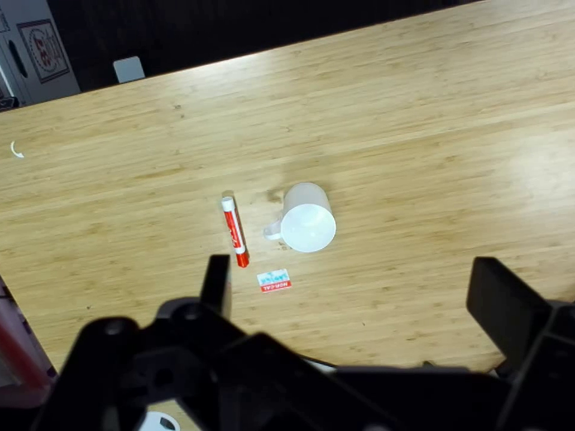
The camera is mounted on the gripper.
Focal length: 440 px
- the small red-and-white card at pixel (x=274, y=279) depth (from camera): 0.73 m
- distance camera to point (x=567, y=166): 0.62 m
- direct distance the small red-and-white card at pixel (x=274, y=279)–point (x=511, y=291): 0.60 m
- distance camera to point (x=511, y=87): 0.57 m
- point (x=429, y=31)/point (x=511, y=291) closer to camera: Point (x=511, y=291)
